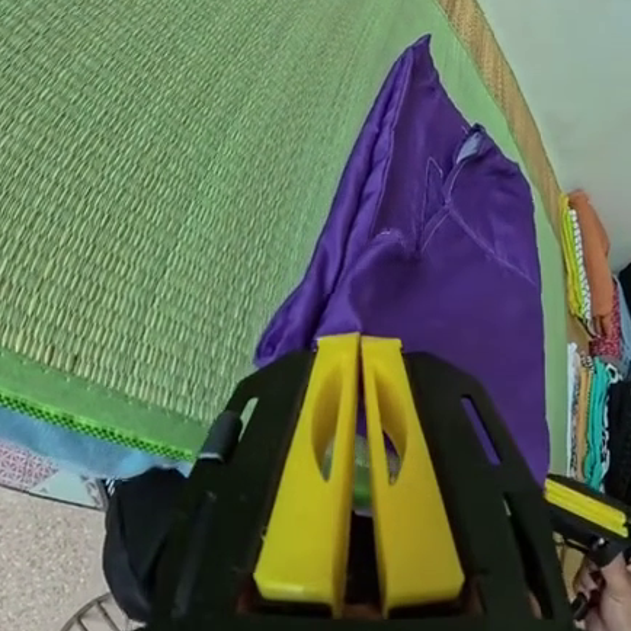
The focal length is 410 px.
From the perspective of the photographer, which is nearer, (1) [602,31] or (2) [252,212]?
(2) [252,212]

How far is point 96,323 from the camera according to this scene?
143 millimetres

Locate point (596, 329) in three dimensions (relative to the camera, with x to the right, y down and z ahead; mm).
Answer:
(830, 26, 1028)

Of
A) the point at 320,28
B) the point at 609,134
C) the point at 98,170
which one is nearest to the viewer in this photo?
the point at 98,170

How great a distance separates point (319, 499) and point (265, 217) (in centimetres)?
17.6

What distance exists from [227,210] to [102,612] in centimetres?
68.7

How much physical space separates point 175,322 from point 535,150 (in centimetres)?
100.1

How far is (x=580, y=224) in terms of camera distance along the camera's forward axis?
3.303 ft

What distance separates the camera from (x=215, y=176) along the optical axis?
0.199m

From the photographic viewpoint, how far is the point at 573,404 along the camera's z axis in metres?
0.795

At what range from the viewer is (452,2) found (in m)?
0.575

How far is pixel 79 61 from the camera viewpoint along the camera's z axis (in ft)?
0.483

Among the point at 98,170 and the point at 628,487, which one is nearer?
the point at 98,170

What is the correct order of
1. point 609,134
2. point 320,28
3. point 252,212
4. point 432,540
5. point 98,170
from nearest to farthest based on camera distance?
point 432,540, point 98,170, point 252,212, point 320,28, point 609,134

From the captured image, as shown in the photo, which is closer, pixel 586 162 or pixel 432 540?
pixel 432 540

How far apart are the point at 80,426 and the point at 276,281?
123 mm

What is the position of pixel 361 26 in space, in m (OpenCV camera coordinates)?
(0.037, -0.282, 0.343)

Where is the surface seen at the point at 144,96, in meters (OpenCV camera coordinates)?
(-0.082, -0.104, 0.172)

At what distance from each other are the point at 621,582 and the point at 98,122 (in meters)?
0.404

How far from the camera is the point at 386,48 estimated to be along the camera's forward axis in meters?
0.369

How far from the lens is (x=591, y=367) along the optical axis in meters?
0.815

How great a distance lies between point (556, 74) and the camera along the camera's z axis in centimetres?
76.2

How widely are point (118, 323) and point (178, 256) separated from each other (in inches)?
1.63
